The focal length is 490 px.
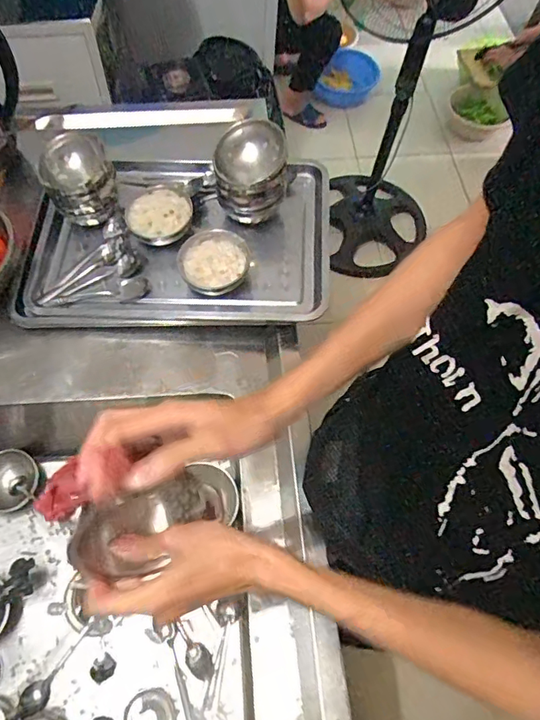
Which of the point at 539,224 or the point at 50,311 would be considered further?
the point at 50,311

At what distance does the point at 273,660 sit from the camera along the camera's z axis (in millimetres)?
585

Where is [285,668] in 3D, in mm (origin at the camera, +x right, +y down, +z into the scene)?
(17, 357, 581)

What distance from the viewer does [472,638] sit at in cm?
35.1

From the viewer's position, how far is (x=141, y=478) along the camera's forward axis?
0.32 m

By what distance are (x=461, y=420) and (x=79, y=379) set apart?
0.53 meters

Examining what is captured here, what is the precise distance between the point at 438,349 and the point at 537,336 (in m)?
0.08

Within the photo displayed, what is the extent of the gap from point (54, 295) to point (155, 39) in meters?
0.86

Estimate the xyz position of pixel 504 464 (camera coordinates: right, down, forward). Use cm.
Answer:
(16.2, 7.2, 35.6)

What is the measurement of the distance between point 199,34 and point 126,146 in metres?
0.62

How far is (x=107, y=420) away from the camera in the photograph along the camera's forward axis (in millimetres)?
346

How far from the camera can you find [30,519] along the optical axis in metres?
0.89

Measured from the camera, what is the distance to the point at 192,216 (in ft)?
2.58

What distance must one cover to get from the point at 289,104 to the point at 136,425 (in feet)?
7.65

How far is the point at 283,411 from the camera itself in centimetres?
37.9

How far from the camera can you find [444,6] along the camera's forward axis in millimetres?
1338

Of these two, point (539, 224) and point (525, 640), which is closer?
point (525, 640)

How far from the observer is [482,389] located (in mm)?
405

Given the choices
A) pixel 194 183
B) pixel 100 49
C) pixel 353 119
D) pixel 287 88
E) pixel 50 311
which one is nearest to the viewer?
pixel 50 311

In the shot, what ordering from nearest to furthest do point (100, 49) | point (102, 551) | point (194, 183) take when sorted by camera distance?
point (102, 551) → point (194, 183) → point (100, 49)

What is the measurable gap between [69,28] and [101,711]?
4.242ft

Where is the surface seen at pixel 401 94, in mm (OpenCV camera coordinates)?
(391, -796, 1472)

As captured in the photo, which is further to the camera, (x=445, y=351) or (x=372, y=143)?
(x=372, y=143)
